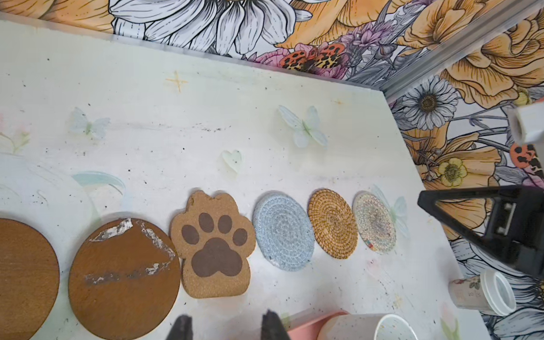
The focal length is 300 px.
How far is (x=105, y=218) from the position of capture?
0.984 feet

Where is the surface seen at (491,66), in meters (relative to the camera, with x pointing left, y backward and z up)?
(-0.465, -0.714, 0.211)

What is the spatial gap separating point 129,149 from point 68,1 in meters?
0.20

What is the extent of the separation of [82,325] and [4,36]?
30.9 centimetres

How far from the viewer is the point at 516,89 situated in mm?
689

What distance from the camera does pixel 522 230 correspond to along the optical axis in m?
0.29

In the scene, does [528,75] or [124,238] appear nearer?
[124,238]

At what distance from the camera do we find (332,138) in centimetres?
60.9

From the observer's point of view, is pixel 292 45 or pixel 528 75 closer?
pixel 292 45

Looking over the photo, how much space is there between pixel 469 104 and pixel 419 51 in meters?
0.16

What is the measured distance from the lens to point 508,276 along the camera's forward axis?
2.350 feet

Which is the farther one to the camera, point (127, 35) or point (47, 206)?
point (127, 35)

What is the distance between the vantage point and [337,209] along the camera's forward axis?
1.758 feet

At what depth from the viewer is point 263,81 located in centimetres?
54.6

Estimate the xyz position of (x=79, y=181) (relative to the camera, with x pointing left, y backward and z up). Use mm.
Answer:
(209, -296, -11)

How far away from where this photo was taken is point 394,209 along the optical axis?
0.65m

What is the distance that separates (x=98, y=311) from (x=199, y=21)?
38.8 cm
